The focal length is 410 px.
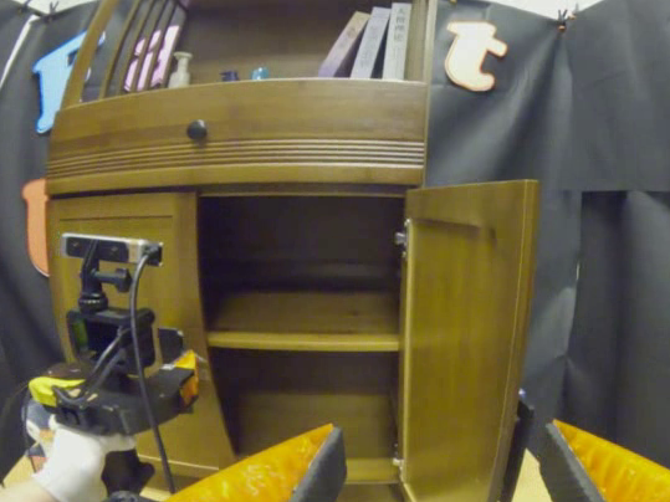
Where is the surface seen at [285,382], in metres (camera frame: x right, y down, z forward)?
(-0.131, 0.346, 0.895)

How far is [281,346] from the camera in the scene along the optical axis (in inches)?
21.03

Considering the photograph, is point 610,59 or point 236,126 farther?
point 610,59

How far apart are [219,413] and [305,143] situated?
447 millimetres

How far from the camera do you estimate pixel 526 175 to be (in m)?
1.08

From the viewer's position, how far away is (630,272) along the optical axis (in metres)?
0.77

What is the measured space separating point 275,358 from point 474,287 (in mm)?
708

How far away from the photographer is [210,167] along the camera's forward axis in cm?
48.6

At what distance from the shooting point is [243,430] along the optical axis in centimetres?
72.5

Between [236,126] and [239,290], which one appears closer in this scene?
[236,126]

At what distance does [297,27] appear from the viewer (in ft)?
2.73

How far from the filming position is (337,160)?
18.85 inches

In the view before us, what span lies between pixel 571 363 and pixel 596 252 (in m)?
0.42

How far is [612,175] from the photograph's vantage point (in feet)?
2.79

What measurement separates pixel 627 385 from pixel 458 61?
3.765 feet

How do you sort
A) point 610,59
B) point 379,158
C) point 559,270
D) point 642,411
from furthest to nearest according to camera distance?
point 559,270
point 610,59
point 642,411
point 379,158

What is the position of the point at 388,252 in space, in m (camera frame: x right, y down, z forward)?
(0.116, 0.004, 0.858)
